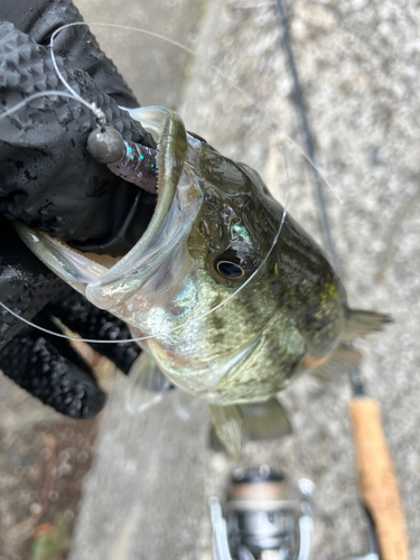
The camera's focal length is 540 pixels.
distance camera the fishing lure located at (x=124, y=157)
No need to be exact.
16 cm
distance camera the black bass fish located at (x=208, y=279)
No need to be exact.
19 cm
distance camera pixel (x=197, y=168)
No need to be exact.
17 cm
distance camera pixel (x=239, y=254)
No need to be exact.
18 cm
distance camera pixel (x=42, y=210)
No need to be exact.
16 cm
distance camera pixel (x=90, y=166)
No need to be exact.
16 cm
